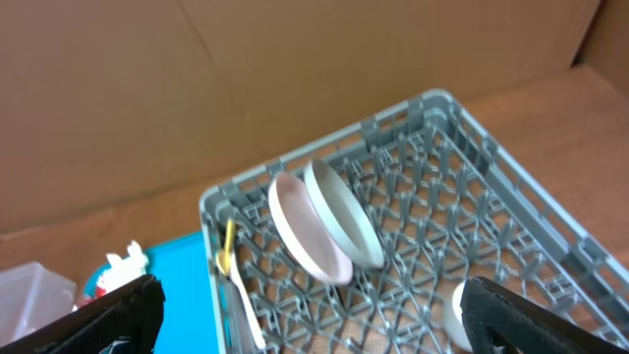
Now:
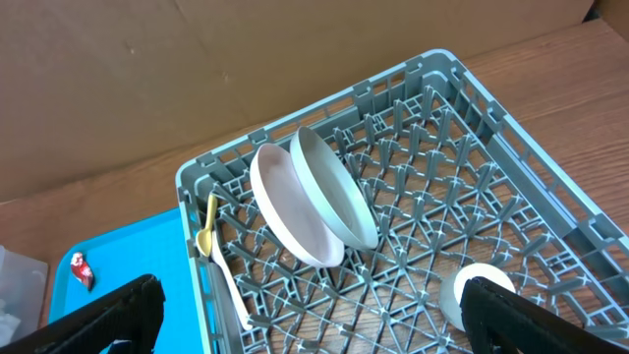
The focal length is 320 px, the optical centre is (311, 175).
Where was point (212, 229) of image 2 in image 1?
[231, 252]
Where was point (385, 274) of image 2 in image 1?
[392, 296]
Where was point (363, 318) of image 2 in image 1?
[370, 339]
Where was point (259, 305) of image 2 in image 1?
[273, 324]
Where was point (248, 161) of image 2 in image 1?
[265, 190]
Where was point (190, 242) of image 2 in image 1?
[211, 261]
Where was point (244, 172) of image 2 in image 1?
[261, 199]
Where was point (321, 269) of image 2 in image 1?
[331, 290]
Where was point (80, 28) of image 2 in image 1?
[129, 74]
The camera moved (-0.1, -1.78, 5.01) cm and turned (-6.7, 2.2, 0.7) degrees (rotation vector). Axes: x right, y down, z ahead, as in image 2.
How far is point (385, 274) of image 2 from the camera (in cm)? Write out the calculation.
Match in image 1: (392, 296)
Lens distortion: small
Corrected for the turn = (392, 296) rotated by (6.7, -2.2, -0.7) degrees = (378, 253)
Parallax in y = 253 - 274 = -21 px
Pixels from centre = 253 - 175 = 78 px
Depth = (focal length · move down - pixels from centre · move ahead) / parallax = (320 · (-1.78) - 78 · 5.01) / (-21) = (-569.6 - 390.78) / (-21) = -960.38 / (-21) = 45.7 cm
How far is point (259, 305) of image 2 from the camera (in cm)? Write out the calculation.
Match in image 1: (273, 324)
Lens distortion: small
Corrected for the turn = (273, 324) rotated by (6.7, -2.2, -0.7) degrees = (264, 282)
Parallax in y = 282 - 305 = -23 px
Pixels from centre = 282 - 175 = 107 px
Depth = (focal length · move down - pixels from centre · move ahead) / parallax = (320 · (-1.78) - 107 · 5.01) / (-23) = (-569.6 - 536.07) / (-23) = -1105.67 / (-23) = 48.1 cm
